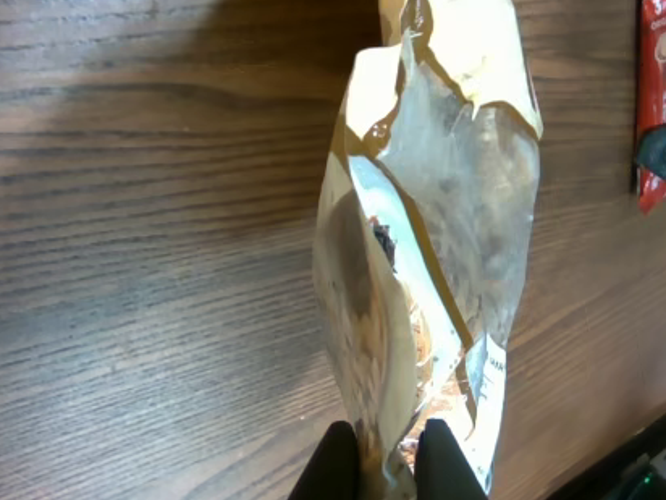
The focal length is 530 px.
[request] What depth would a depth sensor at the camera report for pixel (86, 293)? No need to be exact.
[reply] The depth is 182 millimeters.
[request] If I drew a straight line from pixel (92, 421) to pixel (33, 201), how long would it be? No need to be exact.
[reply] Around 85 millimeters.
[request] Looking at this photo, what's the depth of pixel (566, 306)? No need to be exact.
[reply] Roughly 342 millimeters from the viewpoint.
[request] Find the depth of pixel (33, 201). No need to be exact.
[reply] Looks like 164 millimeters.
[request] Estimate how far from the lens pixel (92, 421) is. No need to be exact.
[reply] Close to 199 millimeters.
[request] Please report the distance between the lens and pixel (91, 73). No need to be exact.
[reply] About 160 millimeters.
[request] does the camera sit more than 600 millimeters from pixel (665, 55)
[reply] no
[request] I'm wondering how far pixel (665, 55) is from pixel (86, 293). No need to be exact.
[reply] Looks like 319 millimeters.
